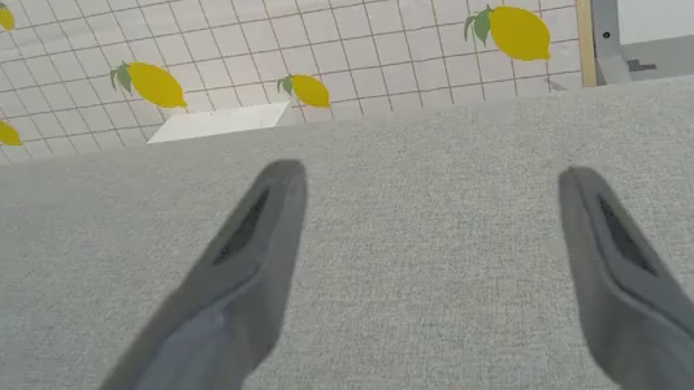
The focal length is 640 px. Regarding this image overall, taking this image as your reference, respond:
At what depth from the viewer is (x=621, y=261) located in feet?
0.286

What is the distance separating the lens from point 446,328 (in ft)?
0.844

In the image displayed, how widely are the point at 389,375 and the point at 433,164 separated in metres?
0.147

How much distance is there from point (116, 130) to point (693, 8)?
3.258ft

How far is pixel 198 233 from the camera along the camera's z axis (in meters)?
0.365

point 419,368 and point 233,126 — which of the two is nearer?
point 419,368

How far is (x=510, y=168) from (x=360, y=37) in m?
0.636

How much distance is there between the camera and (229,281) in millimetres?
87

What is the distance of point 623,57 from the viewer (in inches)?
38.84

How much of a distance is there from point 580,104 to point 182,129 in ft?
2.576

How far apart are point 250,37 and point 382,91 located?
0.218 meters

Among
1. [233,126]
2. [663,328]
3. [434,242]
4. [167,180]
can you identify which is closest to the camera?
[663,328]

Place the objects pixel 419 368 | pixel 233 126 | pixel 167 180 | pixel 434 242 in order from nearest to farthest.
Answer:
pixel 419 368 < pixel 434 242 < pixel 167 180 < pixel 233 126

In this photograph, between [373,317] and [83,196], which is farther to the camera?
[83,196]

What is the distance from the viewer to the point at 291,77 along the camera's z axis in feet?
3.280

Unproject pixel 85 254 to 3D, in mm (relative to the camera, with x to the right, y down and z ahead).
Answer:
(-146, 32, 382)

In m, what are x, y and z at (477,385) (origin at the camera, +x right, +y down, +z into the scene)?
(0.047, 0.067, 0.233)

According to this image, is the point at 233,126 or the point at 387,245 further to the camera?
the point at 233,126

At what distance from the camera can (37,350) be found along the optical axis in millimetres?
320

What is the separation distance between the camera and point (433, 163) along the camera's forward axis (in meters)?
0.363

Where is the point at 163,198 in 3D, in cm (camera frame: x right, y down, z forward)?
(-11.3, 0.1, 41.4)

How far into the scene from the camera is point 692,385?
7.2cm

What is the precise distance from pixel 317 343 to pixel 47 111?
1.039 meters
